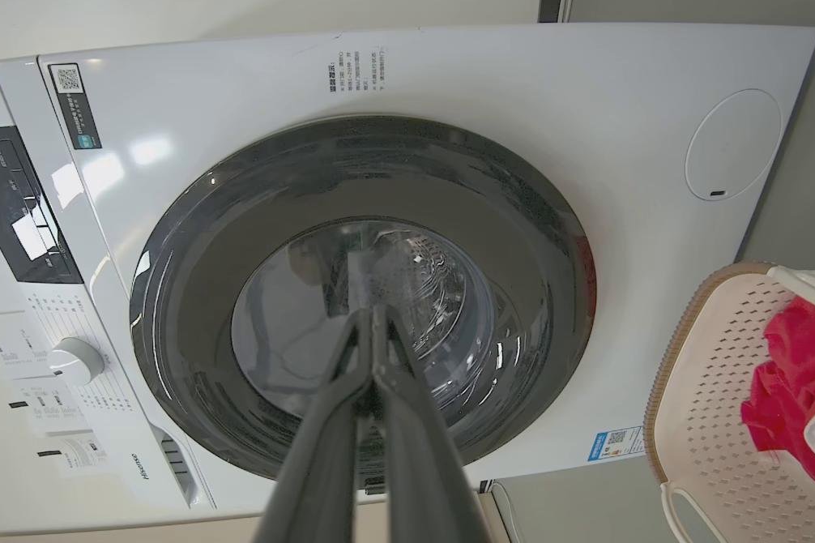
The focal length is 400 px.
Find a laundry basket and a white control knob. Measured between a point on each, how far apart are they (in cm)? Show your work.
Laundry basket: pixel (753, 493), depth: about 42.5 cm
White control knob: pixel (75, 359), depth: about 46.7 cm
Difference in the image plane: about 80.0 cm
Depth difference = 46.7 - 42.5 = 4.2 cm
Straight-line distance = sqrt(difference in the image plane^2 + depth difference^2) = sqrt(80.0^2 + 4.2^2) = 80.1 cm
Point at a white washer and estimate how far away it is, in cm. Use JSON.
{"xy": [540, 155], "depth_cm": 40.5}
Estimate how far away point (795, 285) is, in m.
0.28
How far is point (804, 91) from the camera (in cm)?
39.5
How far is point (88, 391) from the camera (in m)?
0.52
